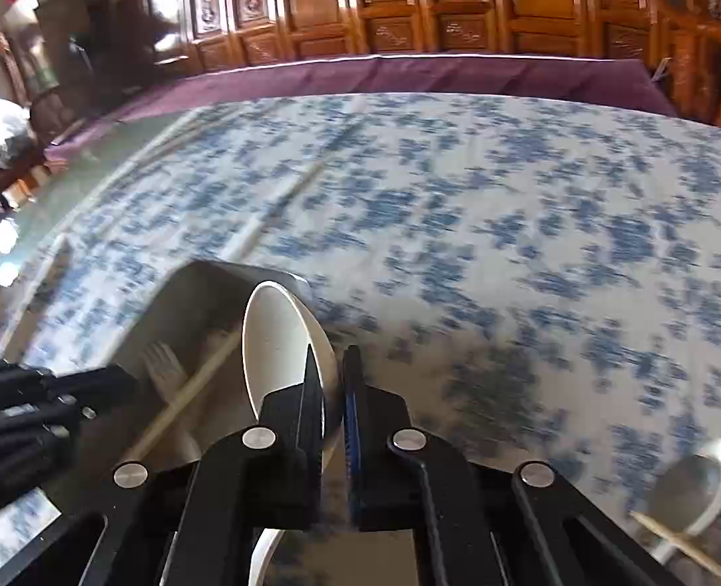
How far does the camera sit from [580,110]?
455mm

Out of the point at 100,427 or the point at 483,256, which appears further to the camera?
the point at 483,256

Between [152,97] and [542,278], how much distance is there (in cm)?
151.6

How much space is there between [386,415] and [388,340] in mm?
187

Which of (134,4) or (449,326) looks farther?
(134,4)

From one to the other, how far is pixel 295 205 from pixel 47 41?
5.722ft

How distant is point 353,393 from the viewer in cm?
10.0

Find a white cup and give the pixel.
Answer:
(279, 341)

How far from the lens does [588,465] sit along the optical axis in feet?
0.641

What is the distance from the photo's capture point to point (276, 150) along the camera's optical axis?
0.504 meters

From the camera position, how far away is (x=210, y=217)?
0.422m

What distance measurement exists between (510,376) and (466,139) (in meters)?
0.303

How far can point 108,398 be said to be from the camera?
181mm

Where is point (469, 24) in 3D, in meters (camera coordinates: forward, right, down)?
(0.947, 0.321, -0.742)

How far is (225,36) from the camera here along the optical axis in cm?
122.9

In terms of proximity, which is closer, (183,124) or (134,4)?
(183,124)

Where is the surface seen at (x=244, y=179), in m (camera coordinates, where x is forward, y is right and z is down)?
(0.466, -0.139, -0.136)

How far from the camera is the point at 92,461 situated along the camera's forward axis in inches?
8.61
